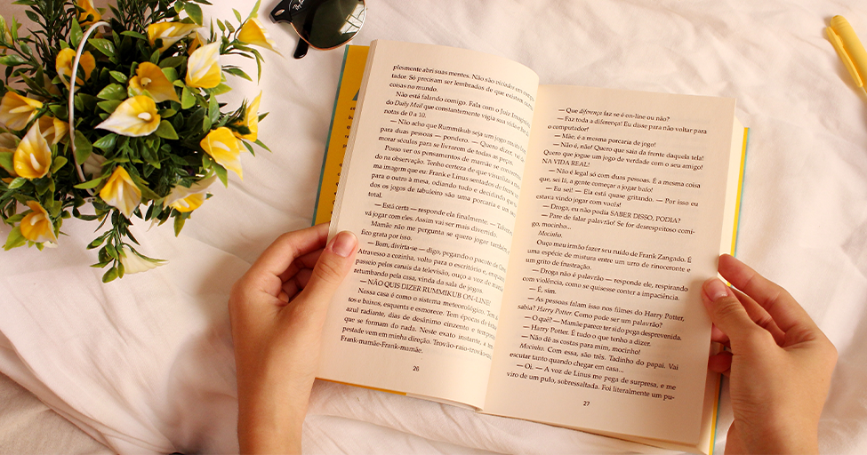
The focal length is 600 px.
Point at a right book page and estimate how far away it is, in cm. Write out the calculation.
Position in the image: (615, 264)
Endpoints: (589, 429), (642, 93)
Apparent size = √((642 − 589)² + (429 − 93)²) = 340 px
Real size ≈ 21.8 cm
Depth = focal length × real size ÷ apparent size = 600 × 21.8 ÷ 340 = 38.5 cm
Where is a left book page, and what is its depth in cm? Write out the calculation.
Position in the image: (427, 219)
Endpoints: (405, 393), (453, 49)
Apparent size = √((453 − 405)² + (393 − 49)²) = 347 px
Real size ≈ 21.6 cm
Depth = focal length × real size ÷ apparent size = 600 × 21.6 ÷ 347 = 37.3 cm
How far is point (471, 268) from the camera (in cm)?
36.6
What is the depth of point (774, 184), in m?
0.42
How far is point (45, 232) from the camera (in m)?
0.30
